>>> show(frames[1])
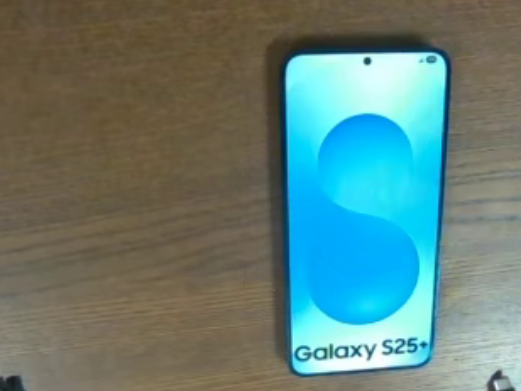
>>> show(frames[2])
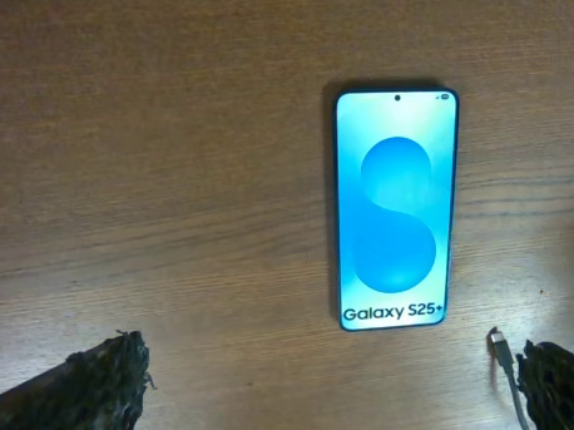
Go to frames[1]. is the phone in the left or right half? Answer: right
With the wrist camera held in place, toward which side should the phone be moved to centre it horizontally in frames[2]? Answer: left
